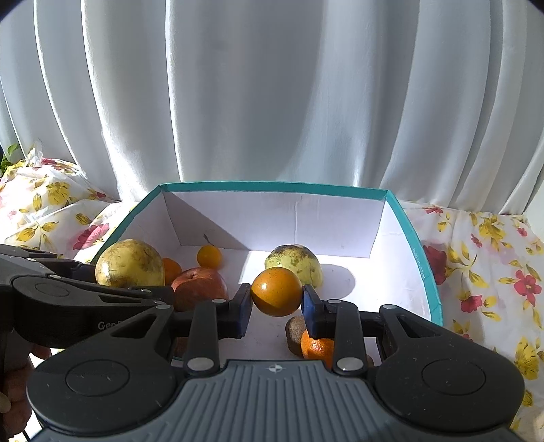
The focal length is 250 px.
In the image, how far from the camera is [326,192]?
0.276 m

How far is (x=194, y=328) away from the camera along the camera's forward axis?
73 mm

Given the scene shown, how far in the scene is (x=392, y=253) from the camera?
0.818ft

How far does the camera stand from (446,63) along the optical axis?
234 mm

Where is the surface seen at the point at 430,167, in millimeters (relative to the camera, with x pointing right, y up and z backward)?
(255, 102, -356)

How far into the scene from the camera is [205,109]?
32.7 centimetres

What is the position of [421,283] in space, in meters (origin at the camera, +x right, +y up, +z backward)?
(0.117, -0.043, -0.176)

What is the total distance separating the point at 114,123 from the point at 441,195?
23.01 inches

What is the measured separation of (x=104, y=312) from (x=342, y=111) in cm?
35.5

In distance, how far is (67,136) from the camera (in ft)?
1.202

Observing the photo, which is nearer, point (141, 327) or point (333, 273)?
point (141, 327)

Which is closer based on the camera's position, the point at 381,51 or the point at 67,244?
the point at 381,51

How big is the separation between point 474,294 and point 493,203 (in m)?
0.264

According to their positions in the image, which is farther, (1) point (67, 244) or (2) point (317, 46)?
(1) point (67, 244)

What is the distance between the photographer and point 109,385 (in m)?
0.040

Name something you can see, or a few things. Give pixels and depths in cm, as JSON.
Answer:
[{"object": "red apple", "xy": [199, 287], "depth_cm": 22.4}, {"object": "brown fruit", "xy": [293, 332], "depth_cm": 22.0}, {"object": "box", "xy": [401, 266], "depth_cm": 22.3}, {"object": "tangerine", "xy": [316, 346], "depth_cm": 17.4}]

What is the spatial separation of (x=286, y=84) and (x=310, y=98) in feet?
0.128

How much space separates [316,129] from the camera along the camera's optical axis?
35.3cm
